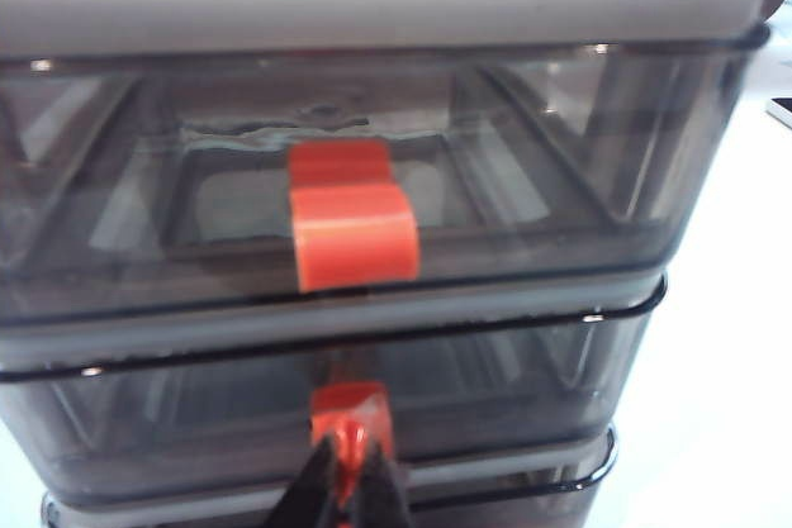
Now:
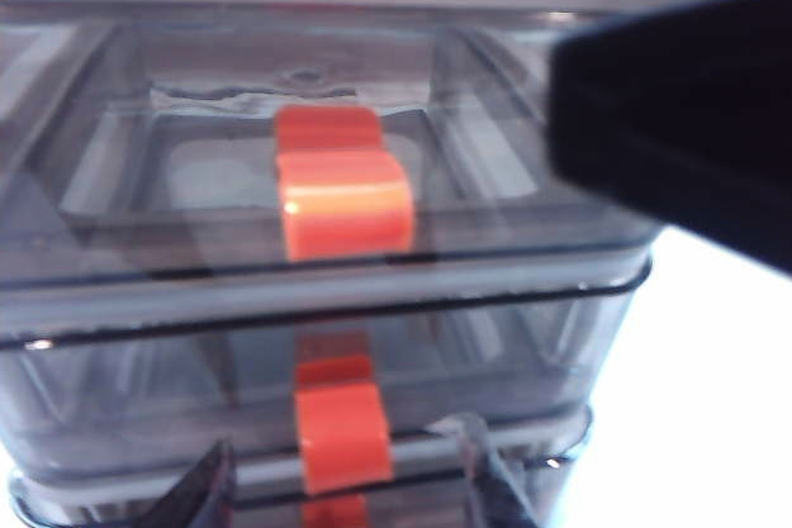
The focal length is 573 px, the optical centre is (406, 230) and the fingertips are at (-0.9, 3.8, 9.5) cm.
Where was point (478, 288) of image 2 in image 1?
[498, 311]
